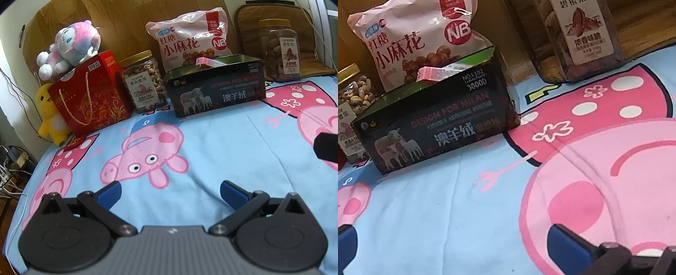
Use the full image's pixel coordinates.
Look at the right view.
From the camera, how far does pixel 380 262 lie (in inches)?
9.15

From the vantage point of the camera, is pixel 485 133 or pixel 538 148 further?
pixel 485 133

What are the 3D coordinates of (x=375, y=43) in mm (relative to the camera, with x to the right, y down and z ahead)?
(-220, -166, 470)

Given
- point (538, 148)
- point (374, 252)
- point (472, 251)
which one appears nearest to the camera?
point (472, 251)

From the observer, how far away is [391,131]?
0.363 metres

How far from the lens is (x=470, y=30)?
0.457 metres

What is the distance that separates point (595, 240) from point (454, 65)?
340 mm

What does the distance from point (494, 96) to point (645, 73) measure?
193mm

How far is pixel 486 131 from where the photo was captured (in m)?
0.362

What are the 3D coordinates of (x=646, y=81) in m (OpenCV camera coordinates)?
(0.167, -0.067, 0.328)

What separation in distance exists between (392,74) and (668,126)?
42.5cm

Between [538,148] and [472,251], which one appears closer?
[472,251]

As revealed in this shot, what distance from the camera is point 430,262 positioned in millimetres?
214

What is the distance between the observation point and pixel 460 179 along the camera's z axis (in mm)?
305

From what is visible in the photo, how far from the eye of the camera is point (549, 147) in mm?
292

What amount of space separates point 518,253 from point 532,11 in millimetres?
431

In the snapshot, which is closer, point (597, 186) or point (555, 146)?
point (597, 186)

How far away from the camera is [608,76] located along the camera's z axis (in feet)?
1.254

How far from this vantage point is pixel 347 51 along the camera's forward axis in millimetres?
524

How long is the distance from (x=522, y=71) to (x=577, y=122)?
25.2 centimetres

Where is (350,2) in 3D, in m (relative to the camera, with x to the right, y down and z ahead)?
(-0.285, -0.264, 0.478)

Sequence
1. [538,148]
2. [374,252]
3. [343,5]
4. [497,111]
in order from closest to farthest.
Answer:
[374,252] < [538,148] < [497,111] < [343,5]

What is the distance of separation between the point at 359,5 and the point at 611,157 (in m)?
0.508
